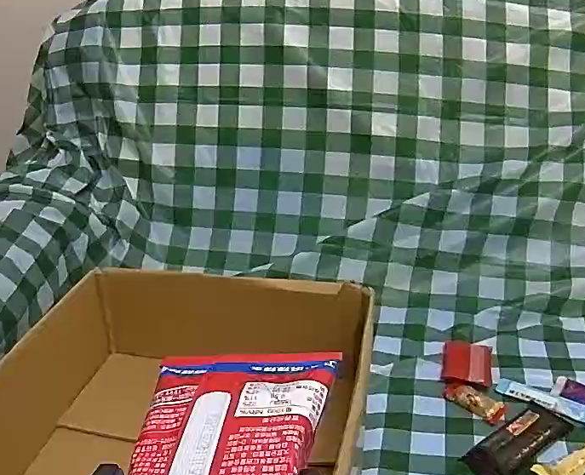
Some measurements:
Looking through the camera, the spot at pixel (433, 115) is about 80.8 centimeters away.
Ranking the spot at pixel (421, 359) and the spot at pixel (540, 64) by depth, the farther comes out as the spot at pixel (540, 64).
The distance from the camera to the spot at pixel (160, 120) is 86.2 centimeters.
